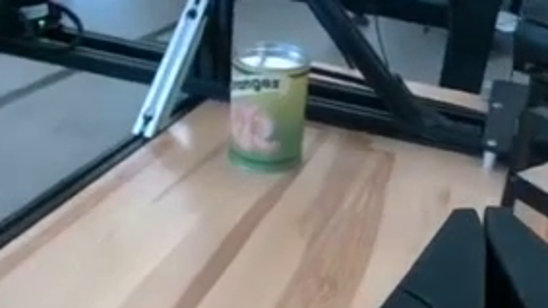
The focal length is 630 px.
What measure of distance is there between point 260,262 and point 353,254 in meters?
0.068

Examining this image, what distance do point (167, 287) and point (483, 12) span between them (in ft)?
2.511

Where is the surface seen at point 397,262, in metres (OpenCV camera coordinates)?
(0.092, 0.081, 0.462)

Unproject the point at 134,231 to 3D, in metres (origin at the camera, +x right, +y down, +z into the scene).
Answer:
(-0.097, 0.056, 0.490)

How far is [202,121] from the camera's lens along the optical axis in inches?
26.03

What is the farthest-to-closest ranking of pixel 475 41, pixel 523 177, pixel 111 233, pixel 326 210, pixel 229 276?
pixel 475 41 > pixel 326 210 > pixel 111 233 > pixel 229 276 > pixel 523 177

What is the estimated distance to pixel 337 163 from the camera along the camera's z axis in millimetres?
595

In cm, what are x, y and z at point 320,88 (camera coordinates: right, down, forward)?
(5.4, -7.4, 71.5)

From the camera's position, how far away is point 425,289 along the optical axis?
0.234 ft

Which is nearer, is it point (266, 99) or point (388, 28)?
point (266, 99)

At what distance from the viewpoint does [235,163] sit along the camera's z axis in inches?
23.05

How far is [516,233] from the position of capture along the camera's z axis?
8.7cm

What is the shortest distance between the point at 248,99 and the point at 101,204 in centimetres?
14.0

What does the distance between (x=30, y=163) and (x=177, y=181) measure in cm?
177.5

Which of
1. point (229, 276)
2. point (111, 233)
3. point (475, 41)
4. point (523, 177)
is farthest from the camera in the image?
point (475, 41)

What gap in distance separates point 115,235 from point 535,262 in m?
0.434

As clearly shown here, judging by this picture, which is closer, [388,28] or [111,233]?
[111,233]

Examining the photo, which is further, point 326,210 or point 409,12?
point 409,12

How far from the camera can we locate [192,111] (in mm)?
685

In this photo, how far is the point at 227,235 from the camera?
0.488 meters

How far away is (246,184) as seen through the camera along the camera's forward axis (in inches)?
21.85

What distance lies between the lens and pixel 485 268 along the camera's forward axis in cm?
7.8

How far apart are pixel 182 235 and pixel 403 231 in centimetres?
16.8
